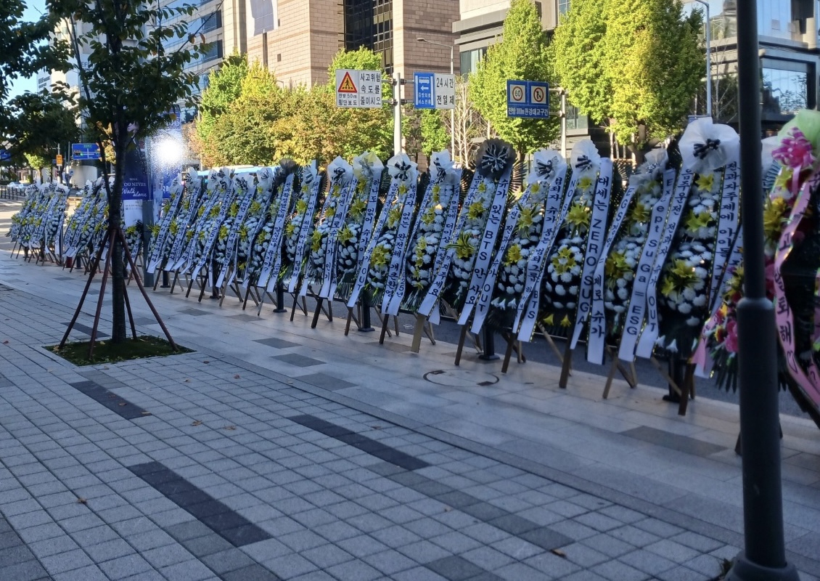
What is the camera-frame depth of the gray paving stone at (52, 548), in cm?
465.6
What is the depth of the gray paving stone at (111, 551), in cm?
459.4
